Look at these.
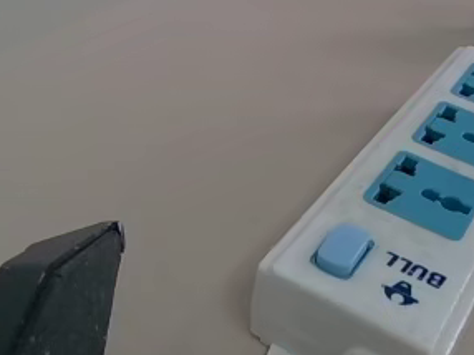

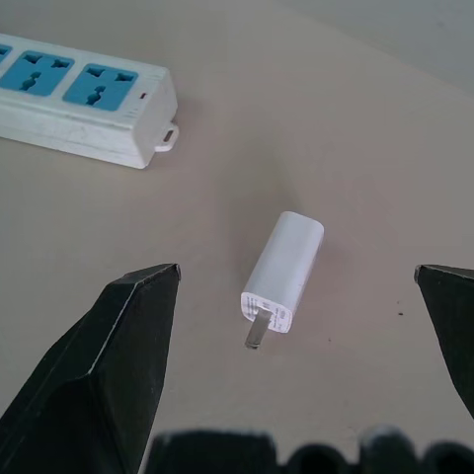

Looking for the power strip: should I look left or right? left
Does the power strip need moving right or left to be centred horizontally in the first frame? left
